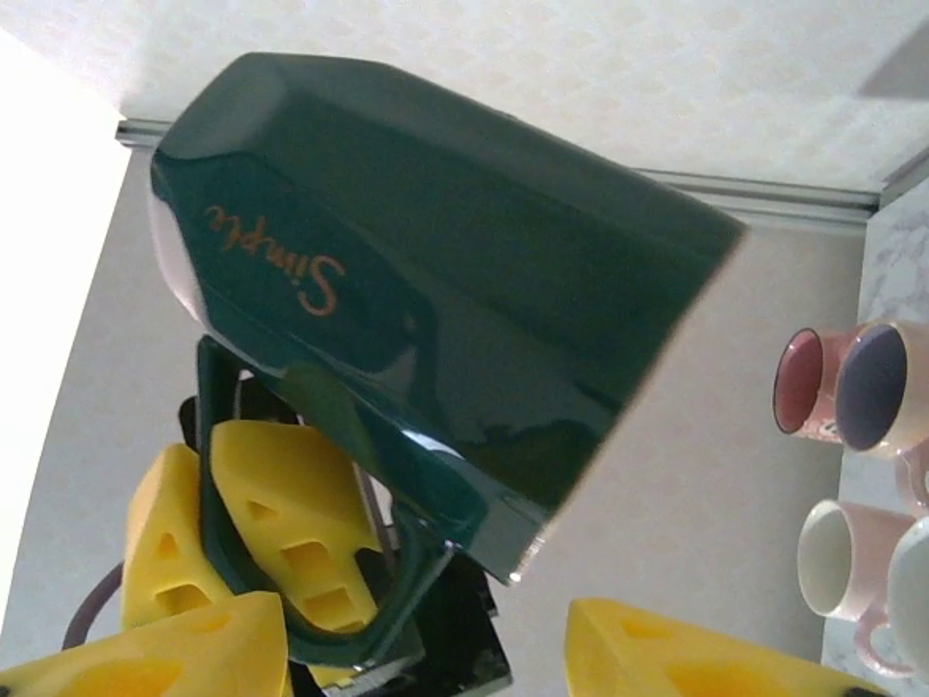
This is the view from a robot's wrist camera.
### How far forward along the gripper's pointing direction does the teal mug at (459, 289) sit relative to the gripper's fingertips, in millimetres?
9 mm

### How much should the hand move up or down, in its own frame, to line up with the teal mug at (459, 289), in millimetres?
up 49 mm

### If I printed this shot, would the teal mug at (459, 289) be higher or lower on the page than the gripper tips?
higher

